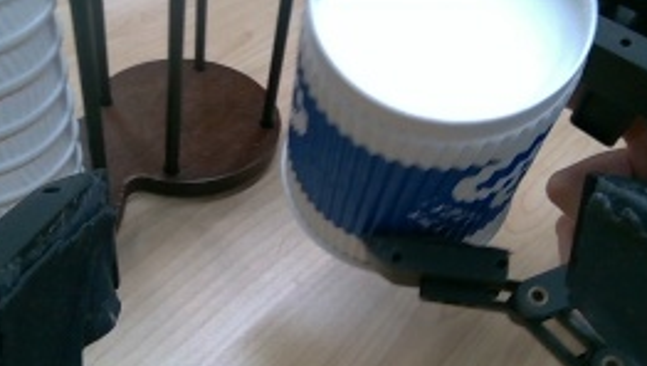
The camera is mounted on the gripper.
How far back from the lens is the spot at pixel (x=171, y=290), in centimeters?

around 23.3cm

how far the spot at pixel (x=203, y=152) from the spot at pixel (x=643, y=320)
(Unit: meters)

around 0.231m

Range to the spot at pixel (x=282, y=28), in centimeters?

around 26.2cm

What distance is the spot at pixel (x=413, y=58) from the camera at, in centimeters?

around 12.1cm

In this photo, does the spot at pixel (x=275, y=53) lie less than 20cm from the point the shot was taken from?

no

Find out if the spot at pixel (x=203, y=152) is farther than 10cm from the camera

yes

